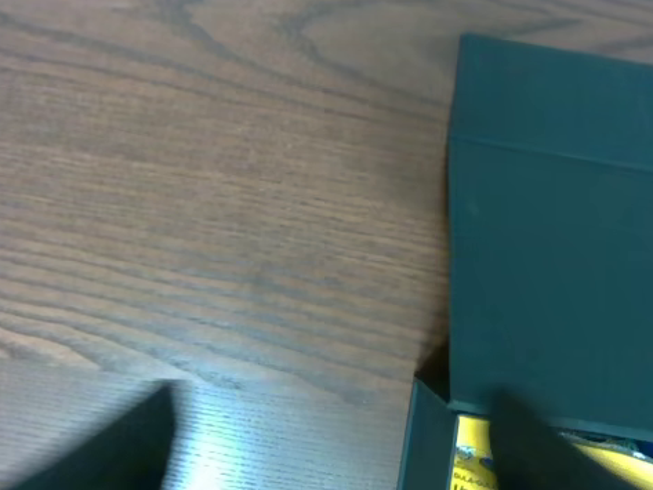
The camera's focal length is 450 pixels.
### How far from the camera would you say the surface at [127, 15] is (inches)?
roughly 12.5 in

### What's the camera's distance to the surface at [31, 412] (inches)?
roughly 11.5 in

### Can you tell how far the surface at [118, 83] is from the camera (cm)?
roughly 31.3 cm

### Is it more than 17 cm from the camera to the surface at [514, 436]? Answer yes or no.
no

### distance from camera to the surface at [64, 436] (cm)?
roughly 29.1 cm

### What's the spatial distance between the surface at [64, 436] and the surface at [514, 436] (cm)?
roughly 30.8 cm

